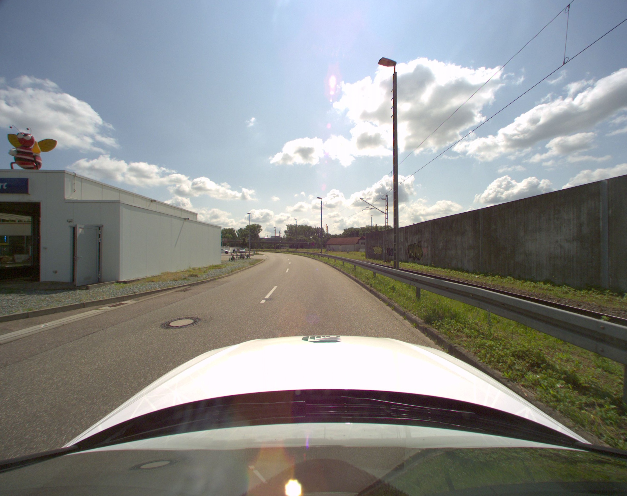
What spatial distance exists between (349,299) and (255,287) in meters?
4.34

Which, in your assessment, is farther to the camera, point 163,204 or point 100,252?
point 163,204

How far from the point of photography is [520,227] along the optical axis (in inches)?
467

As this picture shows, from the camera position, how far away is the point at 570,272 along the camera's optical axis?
31.6 ft

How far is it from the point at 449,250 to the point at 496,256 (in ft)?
14.8

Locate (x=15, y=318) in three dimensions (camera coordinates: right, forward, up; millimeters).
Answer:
(-6860, 5324, -1613)

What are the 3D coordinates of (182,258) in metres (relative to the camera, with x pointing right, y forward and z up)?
(-8.26, 14.28, -0.70)

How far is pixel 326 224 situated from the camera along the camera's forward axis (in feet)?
194

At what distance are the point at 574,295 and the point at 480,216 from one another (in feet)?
24.7

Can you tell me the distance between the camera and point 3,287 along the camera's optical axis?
7945 millimetres

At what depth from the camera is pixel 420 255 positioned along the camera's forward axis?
22563 millimetres

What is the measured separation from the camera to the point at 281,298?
7.30 m

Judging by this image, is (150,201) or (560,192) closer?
(560,192)

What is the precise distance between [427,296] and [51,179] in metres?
14.6

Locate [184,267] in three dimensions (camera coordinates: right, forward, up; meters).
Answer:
(-8.28, 14.54, -1.26)

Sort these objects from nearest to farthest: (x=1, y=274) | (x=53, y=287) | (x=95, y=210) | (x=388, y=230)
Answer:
(x=53, y=287) < (x=95, y=210) < (x=1, y=274) < (x=388, y=230)

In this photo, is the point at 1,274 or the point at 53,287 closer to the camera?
the point at 53,287

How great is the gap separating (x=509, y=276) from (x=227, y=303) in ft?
44.1

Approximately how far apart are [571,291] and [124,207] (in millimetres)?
17927

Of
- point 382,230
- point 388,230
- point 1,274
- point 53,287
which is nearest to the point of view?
point 53,287

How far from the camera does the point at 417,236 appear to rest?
23.4m

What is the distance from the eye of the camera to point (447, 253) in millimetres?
18112

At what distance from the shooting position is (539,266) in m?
10.9
